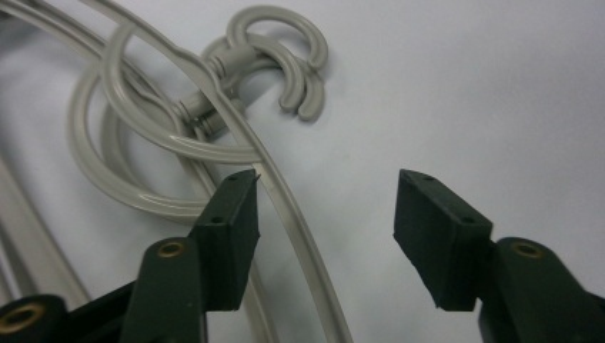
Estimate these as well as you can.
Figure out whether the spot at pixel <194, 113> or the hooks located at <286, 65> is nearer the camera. Going with the spot at pixel <194, 113>.
